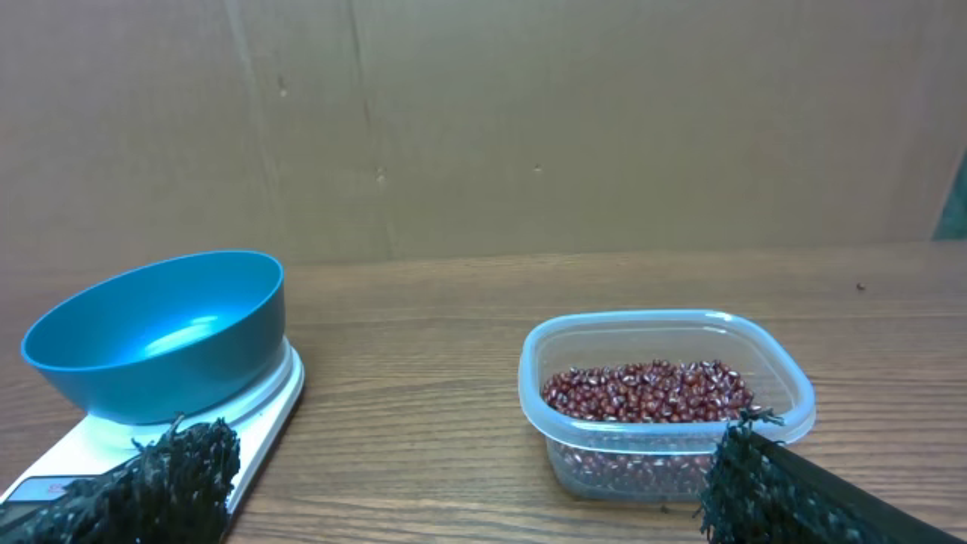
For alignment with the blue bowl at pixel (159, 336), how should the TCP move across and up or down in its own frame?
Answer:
left by 274 millimeters; down by 152 millimeters
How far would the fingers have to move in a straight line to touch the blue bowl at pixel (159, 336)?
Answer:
about 420 millimeters
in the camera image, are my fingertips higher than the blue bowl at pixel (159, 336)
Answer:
no
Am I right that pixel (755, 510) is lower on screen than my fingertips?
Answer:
yes
